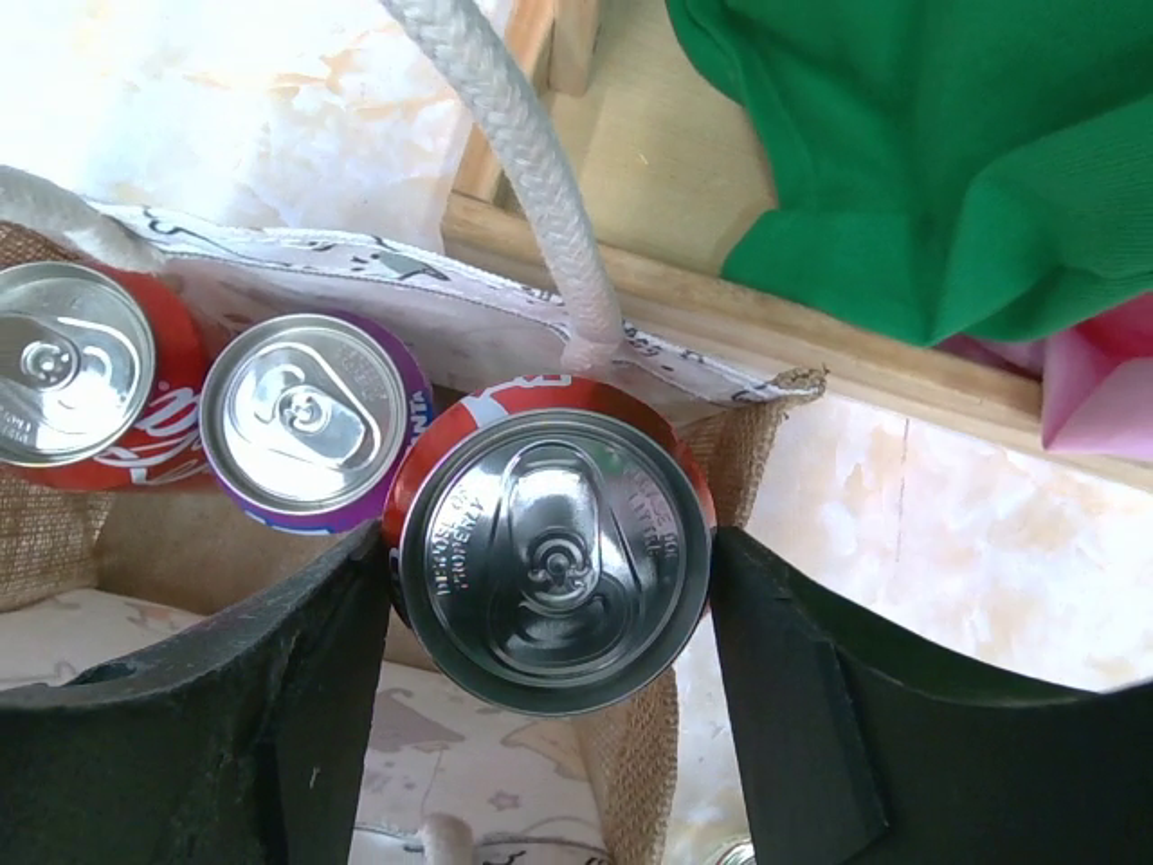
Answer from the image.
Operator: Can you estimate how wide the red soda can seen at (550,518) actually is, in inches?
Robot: Approx. 2.3 inches
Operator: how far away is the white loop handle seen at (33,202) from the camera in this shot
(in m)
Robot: Approx. 0.133 meters
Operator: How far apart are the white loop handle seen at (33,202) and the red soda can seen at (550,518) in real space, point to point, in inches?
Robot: Approx. 4.6 inches
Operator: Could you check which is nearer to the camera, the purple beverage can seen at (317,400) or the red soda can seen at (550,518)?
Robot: The red soda can
